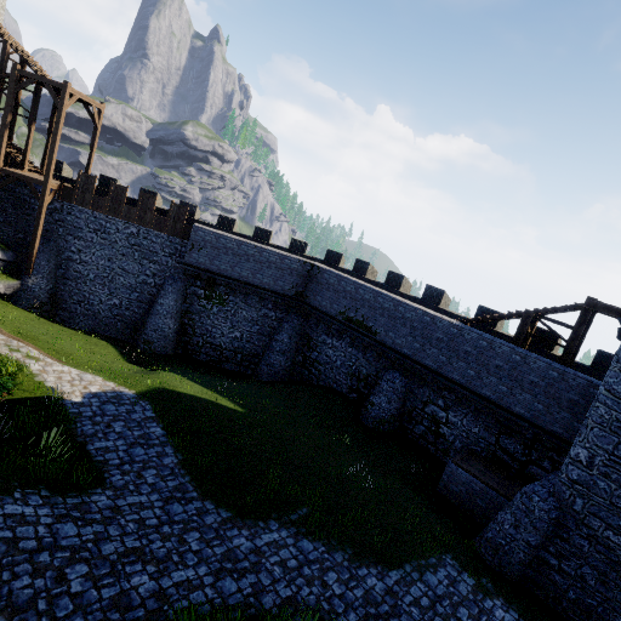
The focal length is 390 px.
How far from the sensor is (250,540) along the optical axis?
36.5 feet

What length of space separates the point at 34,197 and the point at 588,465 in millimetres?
31974

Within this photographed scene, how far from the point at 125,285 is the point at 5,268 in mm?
7094

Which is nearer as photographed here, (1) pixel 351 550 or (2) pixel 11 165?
(1) pixel 351 550

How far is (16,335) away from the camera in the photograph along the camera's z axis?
19591mm

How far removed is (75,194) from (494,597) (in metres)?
29.2

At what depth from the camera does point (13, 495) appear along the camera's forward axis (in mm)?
9354

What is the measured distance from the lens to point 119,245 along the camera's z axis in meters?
25.8

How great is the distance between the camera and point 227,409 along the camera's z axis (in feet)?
58.4

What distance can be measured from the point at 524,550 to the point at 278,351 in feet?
54.3

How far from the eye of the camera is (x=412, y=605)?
1092cm

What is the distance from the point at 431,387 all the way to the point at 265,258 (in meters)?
12.9

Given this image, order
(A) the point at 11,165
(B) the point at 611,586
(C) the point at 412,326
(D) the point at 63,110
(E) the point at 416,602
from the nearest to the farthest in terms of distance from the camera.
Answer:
1. (E) the point at 416,602
2. (B) the point at 611,586
3. (C) the point at 412,326
4. (D) the point at 63,110
5. (A) the point at 11,165

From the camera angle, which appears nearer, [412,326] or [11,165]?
[412,326]

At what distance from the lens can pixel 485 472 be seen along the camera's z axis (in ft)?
54.8

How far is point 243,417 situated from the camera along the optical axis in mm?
17486

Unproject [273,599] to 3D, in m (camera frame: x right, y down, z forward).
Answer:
(-0.89, 6.98, 9.71)

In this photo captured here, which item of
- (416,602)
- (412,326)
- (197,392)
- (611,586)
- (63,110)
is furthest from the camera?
(63,110)

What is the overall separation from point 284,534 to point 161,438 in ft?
18.2

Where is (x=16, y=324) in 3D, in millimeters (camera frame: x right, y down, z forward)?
(-15808, 689, 21326)

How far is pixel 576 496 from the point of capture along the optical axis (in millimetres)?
12630

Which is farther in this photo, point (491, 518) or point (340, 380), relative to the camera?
point (340, 380)

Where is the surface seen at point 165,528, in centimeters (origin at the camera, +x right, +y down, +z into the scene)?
(-381, 571, 1057)
